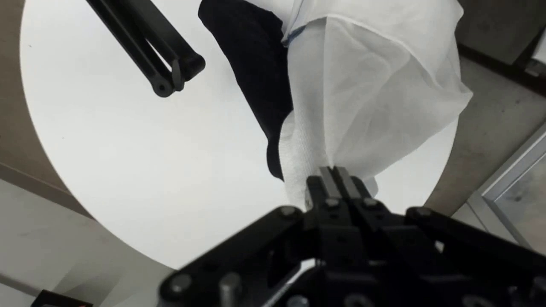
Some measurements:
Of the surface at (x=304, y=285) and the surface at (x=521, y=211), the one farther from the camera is the surface at (x=521, y=211).
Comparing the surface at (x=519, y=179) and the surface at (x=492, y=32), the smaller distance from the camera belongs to the surface at (x=492, y=32).
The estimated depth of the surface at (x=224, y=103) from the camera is 64.3 cm.
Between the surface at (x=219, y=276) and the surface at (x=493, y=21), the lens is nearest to the surface at (x=219, y=276).
